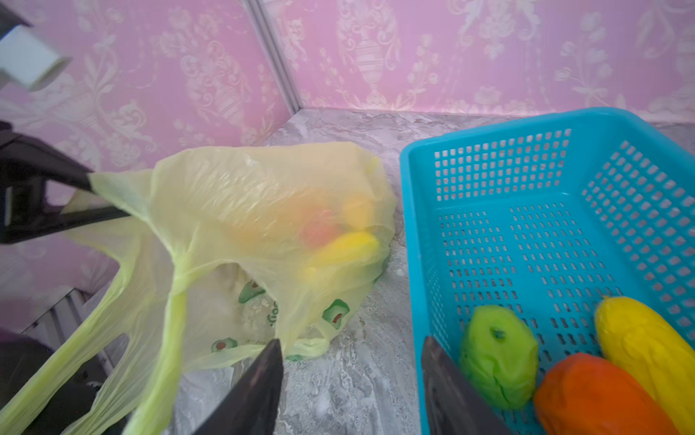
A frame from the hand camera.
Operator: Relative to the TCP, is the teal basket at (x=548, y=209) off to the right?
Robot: Yes
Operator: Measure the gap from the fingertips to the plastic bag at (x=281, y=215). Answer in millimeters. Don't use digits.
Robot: One hundred ninety-one millimetres
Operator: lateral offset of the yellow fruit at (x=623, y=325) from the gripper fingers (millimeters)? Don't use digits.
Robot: Right two hundred forty millimetres
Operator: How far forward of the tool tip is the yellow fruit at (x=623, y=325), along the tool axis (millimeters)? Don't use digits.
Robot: Eighty-three millimetres
